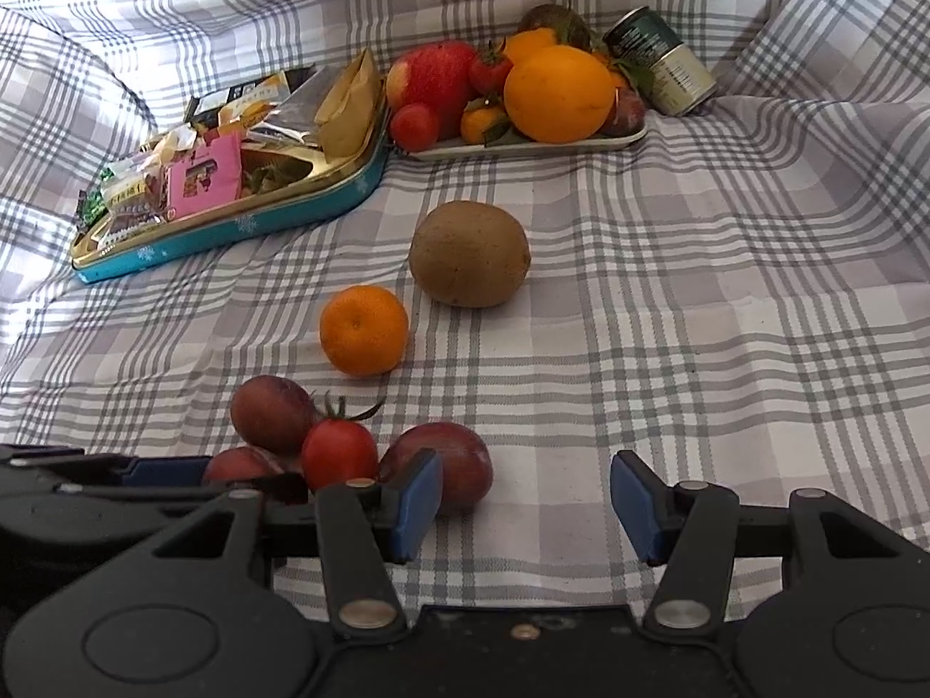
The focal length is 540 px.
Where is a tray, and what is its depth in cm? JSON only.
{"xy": [596, 144], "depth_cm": 34.9}
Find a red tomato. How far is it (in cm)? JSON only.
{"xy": [341, 449], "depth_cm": 19.4}
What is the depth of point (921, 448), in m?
0.186
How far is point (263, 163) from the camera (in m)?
0.355
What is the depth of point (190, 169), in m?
0.339
